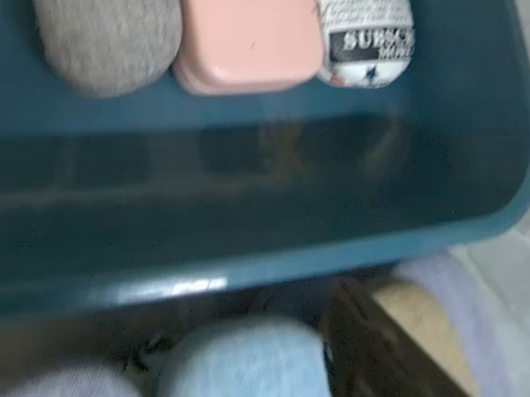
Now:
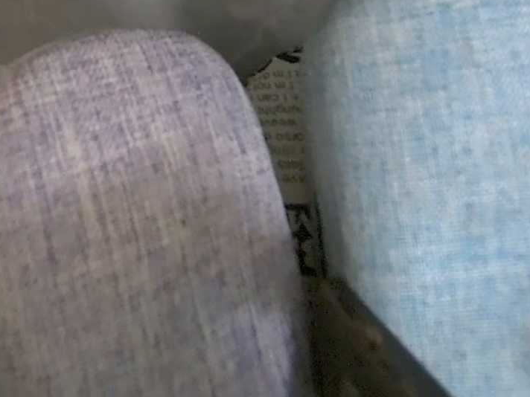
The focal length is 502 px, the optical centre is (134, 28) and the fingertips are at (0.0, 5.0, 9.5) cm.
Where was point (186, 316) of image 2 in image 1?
out of view
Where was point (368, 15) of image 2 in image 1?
[196, 381]
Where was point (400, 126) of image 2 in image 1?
out of view
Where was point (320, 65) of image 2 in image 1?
out of view
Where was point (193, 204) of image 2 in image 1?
out of view
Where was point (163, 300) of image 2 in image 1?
out of view
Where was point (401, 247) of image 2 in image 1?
out of view
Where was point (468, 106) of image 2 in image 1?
out of view
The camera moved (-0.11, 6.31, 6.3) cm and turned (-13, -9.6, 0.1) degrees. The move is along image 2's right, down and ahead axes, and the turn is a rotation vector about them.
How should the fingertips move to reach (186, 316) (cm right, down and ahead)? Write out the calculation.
Match in image 1: out of view, so can't triangulate
Estimated depth ~ 7.7 cm
Right of the camera ~ 0.8 cm
Down from the camera ~ 4.2 cm
From the fingertips = (right, down, depth) - fingertips = (0.8, 4.2, 7.7) - (0.0, 5.0, 9.5) = (0.8, -0.8, -1.8) cm
Between the fingers? maybe
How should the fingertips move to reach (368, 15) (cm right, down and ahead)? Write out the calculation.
Match in image 1: (196, 381)
Lens distortion: small, but non-square pixels can throw off triangulation
Estimated depth ~ 9.3 cm
Right of the camera = (x - centre x) * depth / focal length = (368 - 134) * 9.3 / 502 = 4.3 cm
Down from the camera = (y - centre y) * depth / focal length = (15 - 28) * 9.3 / 502 = -0.2 cm
From the fingertips = (right, down, depth) - fingertips = (4.3, -0.2, 9.3) - (0.0, 5.0, 9.5) = (4.3, -5.2, -0.2) cm
Between the fingers? no
